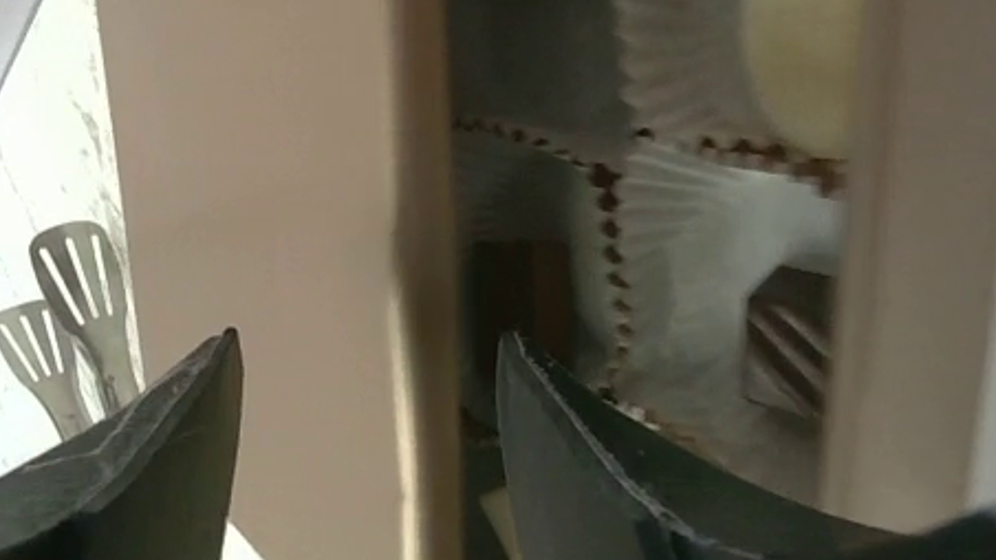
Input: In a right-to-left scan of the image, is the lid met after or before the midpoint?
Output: After.
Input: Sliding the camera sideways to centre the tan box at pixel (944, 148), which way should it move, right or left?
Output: Right.
